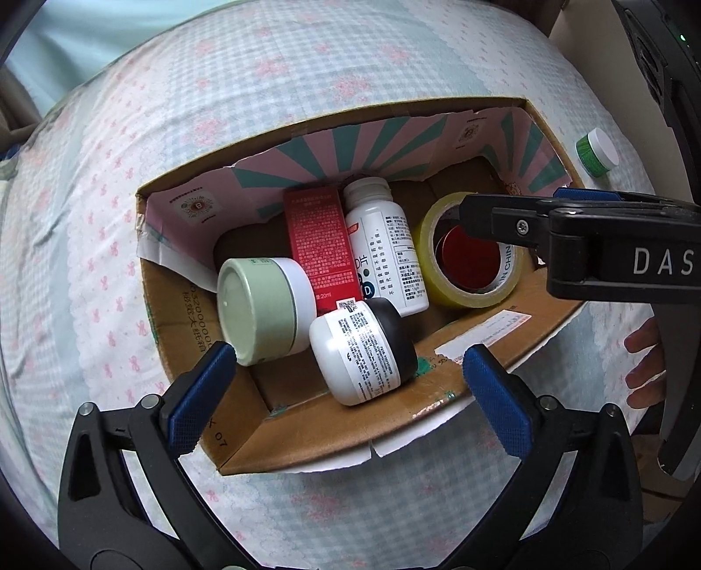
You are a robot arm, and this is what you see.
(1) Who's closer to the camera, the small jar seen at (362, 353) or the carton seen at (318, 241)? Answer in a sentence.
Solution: From the camera's viewpoint, the closer of the small jar seen at (362, 353) and the carton seen at (318, 241) is the small jar.
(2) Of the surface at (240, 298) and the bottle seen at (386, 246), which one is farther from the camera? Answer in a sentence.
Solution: In terms of distance to the camera, between the bottle seen at (386, 246) and the surface at (240, 298) the larger belongs to the bottle seen at (386, 246).
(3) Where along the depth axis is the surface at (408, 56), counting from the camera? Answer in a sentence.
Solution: The distance from the camera to the surface at (408, 56) is 29 cm.
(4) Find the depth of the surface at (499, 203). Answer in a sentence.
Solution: The image puts the surface at (499, 203) at a depth of 9 cm.
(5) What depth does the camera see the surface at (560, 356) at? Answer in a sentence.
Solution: The distance from the camera to the surface at (560, 356) is 22 cm.
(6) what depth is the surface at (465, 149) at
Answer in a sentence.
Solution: Along the camera's viewing axis, the surface at (465, 149) is 22 cm out.
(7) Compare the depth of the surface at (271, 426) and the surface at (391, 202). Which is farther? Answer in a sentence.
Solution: Of the surface at (271, 426) and the surface at (391, 202), the more remote from the camera is the surface at (391, 202).
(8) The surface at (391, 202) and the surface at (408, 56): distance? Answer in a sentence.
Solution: The surface at (391, 202) and the surface at (408, 56) sit about 27 cm from each other.
